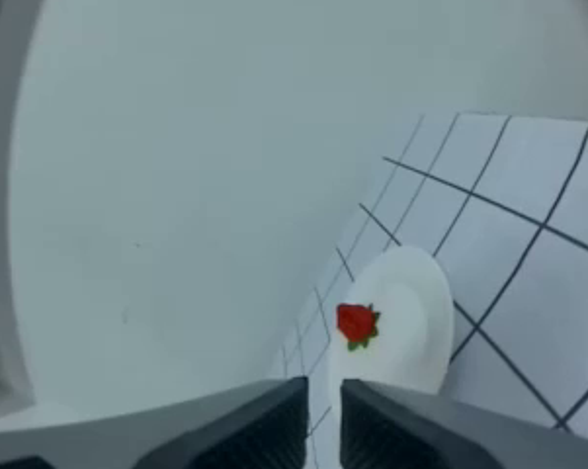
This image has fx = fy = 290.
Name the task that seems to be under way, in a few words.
Possibly picking up or placing a strawberry
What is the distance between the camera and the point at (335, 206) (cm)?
It's about 43.8 cm away.
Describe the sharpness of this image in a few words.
Soft and slightly blurry
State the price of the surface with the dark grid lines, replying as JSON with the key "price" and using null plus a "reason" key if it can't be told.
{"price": null, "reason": "The price can't be told from the photo."}
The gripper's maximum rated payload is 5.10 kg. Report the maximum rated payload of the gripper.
5.10 kg
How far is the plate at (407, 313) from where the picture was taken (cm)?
Somewhere near 21.6 cm.
